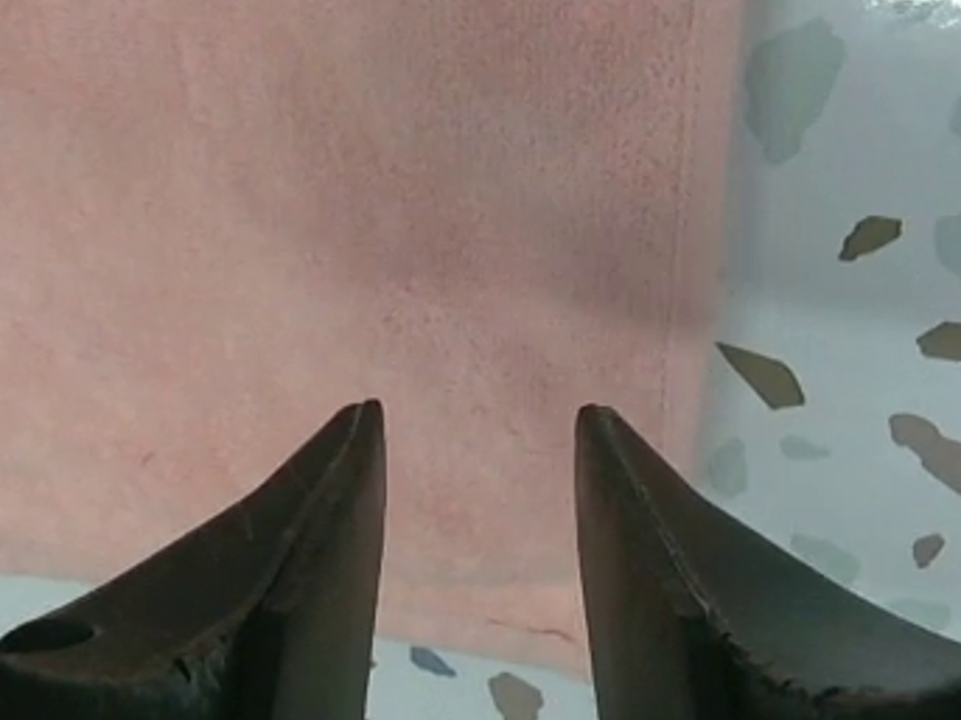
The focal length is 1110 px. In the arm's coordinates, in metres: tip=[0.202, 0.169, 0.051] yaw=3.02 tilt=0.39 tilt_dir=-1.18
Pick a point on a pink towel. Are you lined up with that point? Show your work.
Pink towel: at (144, 37)
Going straight down, the gripper lands at: (529, 277)
Error right in the picture ~ -0.062 m
Error up in the picture ~ 0.038 m
Picture right, in the arm's axes = (cos(yaw), sin(yaw)) = (cos(3.02), sin(3.02)) = (-0.993, 0.121)
Picture up, in the arm's axes = (-sin(yaw), cos(yaw)) = (-0.121, -0.993)
Move = error right * picture right + error up * picture up = -0.062 * (-0.993, 0.121) + 0.038 * (-0.121, -0.993) = (0.057, -0.045) m
New position = tip + move = (0.202, 0.169) + (0.057, -0.045) = (0.259, 0.124) m
Distance to move = sqrt(0.057**2 + (-0.045)**2) = 0.073 m
Lined up (within 0.02 m)? 0.073 >= 0.02, so no
